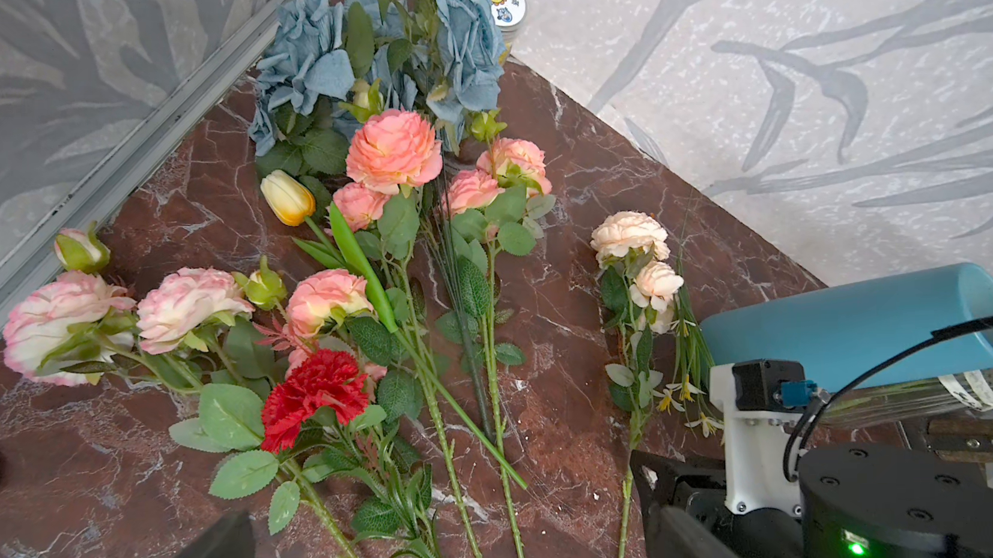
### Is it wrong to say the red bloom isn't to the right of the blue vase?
no

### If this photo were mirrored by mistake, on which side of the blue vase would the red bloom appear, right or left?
right

